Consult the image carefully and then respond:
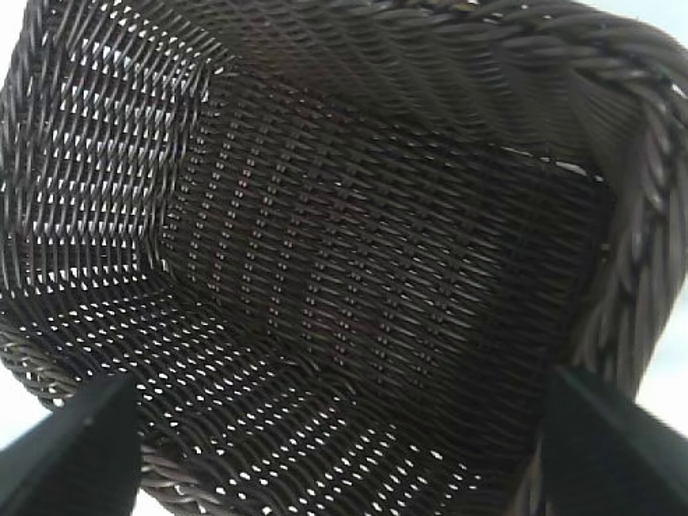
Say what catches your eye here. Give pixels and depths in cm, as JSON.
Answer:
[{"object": "basket", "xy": [337, 4], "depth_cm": 22.7}]

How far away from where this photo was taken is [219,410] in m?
0.302

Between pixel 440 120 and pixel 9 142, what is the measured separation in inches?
7.81

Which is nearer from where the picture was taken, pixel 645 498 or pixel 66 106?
pixel 645 498

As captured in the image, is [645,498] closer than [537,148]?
Yes

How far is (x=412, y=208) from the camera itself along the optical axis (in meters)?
0.330

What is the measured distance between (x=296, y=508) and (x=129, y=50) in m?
0.230

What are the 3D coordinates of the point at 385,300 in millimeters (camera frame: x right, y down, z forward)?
(19, 20, 329)

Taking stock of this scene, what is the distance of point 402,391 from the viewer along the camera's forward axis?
31.9 centimetres

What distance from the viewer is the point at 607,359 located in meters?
0.173

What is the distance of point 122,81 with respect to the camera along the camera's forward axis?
1.171 ft

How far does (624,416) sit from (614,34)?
110mm

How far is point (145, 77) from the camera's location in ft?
1.197

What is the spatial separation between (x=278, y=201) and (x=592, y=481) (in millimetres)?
275

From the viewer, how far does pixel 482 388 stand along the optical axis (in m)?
0.303

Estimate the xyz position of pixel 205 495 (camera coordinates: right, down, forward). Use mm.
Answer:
(-48, 82, 249)

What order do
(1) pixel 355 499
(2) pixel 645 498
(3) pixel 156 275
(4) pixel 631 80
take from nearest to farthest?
1. (2) pixel 645 498
2. (4) pixel 631 80
3. (1) pixel 355 499
4. (3) pixel 156 275

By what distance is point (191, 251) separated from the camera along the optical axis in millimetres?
386
